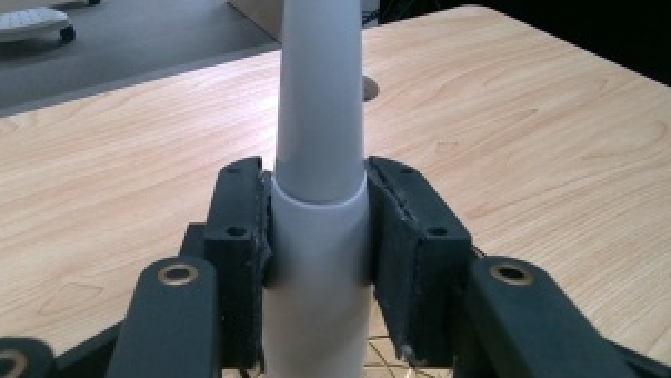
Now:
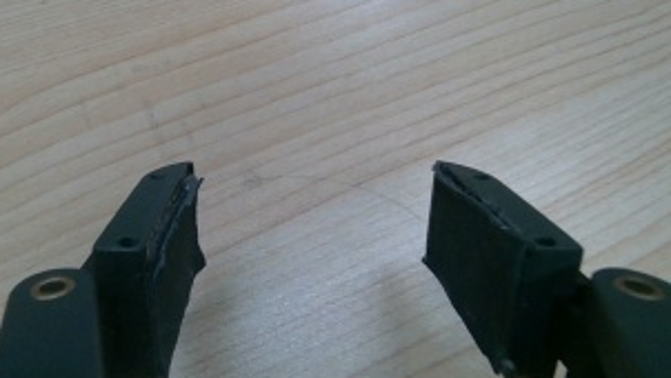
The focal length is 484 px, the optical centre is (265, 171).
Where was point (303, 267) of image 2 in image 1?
out of view
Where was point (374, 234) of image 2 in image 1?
out of view
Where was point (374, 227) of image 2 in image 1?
out of view
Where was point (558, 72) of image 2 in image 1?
out of view
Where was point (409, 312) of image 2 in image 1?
out of view
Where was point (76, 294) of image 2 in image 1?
on the gripper
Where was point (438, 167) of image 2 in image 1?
on the gripper
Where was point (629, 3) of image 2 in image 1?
out of view
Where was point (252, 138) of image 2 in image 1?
out of view
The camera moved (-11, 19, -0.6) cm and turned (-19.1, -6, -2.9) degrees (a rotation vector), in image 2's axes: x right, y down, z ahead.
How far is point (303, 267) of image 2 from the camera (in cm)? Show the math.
Match in image 1: out of view, so can't triangulate
Depth ≈ 12.5 cm
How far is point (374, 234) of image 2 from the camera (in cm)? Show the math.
Match in image 1: out of view, so can't triangulate
Depth ≈ 12.9 cm
